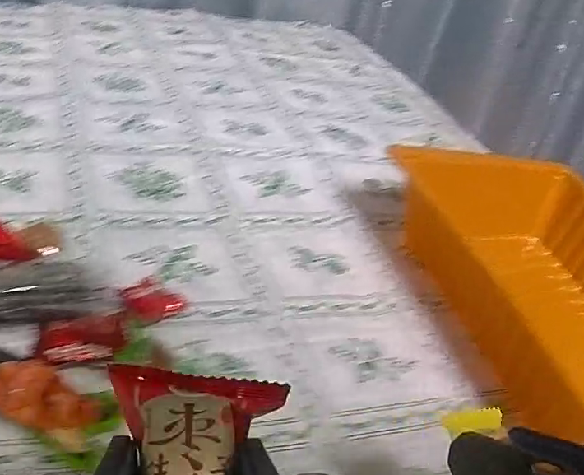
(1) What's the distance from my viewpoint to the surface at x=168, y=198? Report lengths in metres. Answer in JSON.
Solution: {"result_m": 0.421}
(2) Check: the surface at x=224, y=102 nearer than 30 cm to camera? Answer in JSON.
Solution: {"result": false}
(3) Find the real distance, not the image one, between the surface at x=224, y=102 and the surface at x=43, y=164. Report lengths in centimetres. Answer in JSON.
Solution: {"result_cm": 20.6}
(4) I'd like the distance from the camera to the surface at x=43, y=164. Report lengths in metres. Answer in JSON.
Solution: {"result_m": 0.413}
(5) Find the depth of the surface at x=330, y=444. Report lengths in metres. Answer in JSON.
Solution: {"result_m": 0.293}
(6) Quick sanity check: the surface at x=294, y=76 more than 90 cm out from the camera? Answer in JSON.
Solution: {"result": false}
